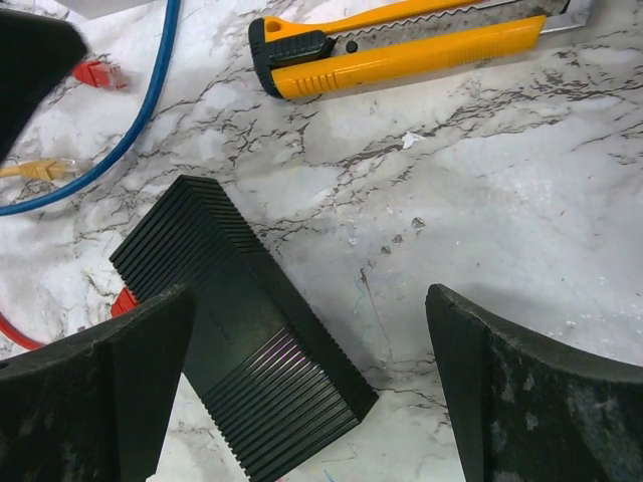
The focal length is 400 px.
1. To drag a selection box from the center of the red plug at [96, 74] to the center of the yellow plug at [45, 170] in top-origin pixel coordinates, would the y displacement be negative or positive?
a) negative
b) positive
b)
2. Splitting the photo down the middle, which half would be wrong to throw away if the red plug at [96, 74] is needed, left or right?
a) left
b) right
a)
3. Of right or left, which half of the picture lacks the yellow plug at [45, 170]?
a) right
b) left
a)
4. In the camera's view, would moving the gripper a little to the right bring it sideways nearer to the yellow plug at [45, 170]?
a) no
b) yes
a)
